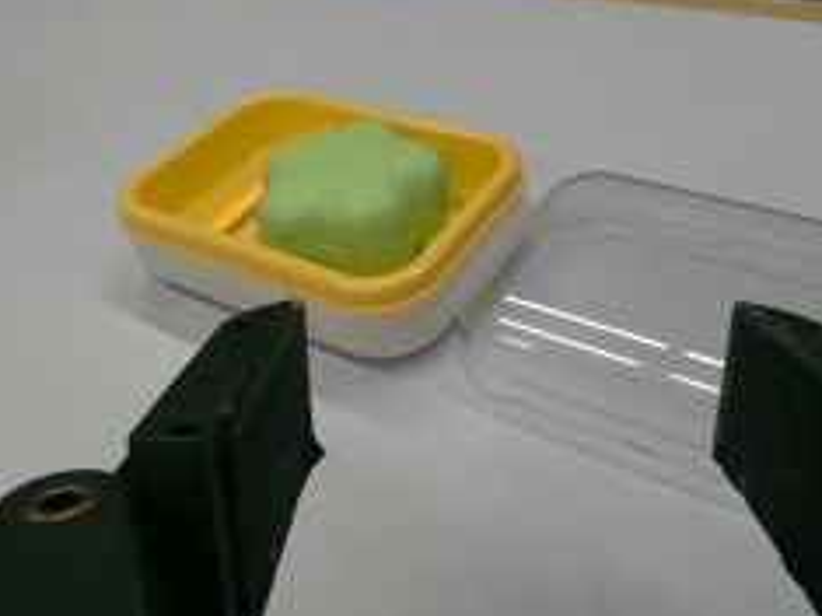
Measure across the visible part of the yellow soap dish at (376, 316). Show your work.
True size ≈ 13.7 cm
Edge pixels: (132, 181), (501, 260)
Size in the image = √((501 - 132)² + (260 - 181)²) = 377 px
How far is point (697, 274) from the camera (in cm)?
26.0
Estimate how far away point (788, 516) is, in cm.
8.6
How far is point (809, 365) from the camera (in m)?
0.08
